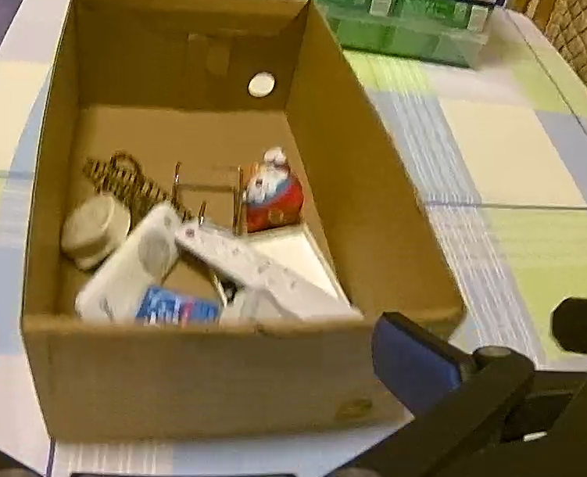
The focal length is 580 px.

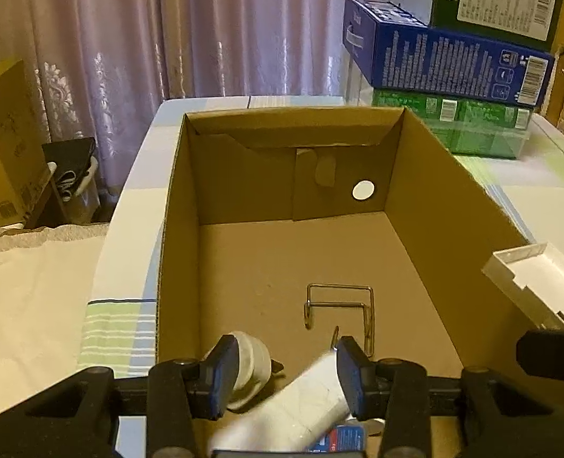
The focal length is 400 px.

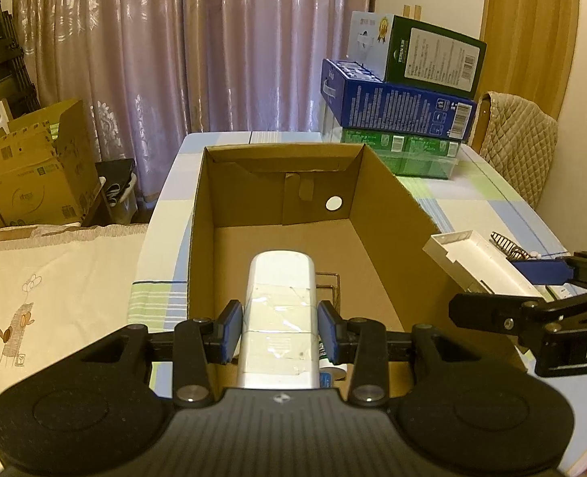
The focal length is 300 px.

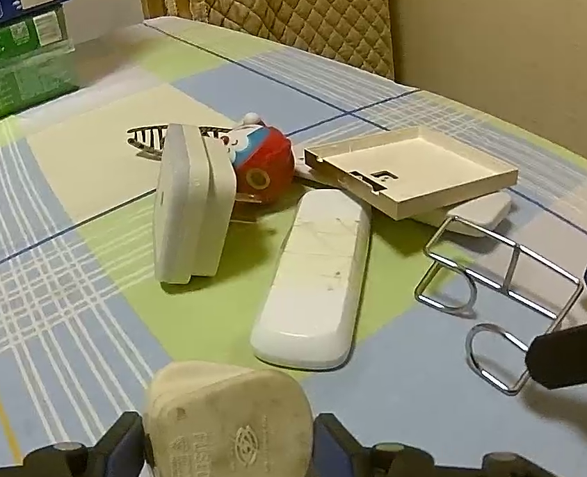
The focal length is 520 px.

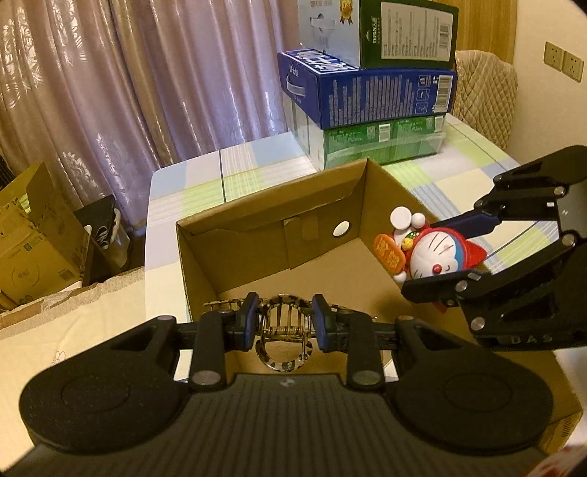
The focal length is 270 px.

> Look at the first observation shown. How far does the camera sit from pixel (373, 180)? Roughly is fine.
392 mm
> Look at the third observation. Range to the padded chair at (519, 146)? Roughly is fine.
724 mm
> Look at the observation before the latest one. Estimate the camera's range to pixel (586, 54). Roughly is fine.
705 mm
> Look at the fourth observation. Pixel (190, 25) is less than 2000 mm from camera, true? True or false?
true
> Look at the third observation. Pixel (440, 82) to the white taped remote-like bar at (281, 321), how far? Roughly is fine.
528 mm
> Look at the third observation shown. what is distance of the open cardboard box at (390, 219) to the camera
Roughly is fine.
342 mm
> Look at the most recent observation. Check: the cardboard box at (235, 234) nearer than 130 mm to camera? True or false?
false
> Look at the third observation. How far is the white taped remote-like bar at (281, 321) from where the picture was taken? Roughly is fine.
138 mm
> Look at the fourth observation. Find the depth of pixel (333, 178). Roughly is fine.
277 mm
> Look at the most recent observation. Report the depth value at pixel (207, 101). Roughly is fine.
1223 mm
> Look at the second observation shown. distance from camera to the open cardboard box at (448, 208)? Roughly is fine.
305 mm
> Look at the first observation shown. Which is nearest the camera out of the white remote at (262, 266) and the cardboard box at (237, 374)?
the cardboard box
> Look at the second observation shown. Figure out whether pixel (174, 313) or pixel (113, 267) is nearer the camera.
pixel (174, 313)
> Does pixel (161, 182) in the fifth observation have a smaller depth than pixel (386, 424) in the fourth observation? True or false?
false
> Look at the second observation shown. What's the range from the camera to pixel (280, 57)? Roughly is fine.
1420 mm
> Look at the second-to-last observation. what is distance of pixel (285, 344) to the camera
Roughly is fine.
198 mm
